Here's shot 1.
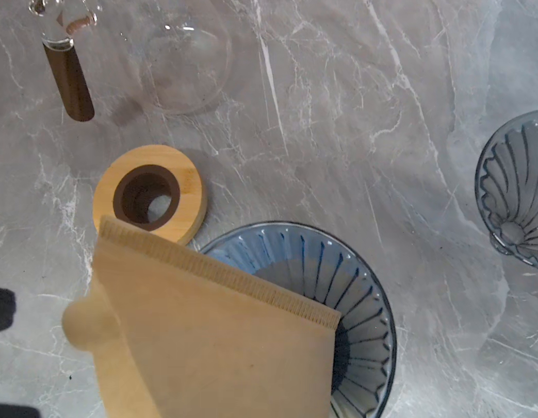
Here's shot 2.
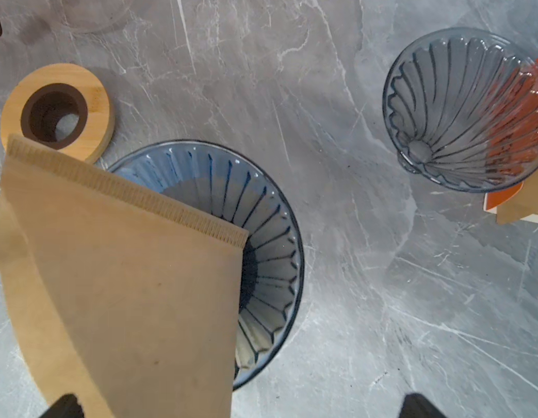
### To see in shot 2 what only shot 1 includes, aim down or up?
Up

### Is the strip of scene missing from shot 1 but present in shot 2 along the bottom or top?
Bottom

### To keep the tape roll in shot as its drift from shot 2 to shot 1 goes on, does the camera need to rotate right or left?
Right

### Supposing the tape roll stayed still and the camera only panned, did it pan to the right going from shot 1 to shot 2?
Yes

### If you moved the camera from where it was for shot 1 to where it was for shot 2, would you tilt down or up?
Down

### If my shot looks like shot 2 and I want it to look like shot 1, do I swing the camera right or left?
Left

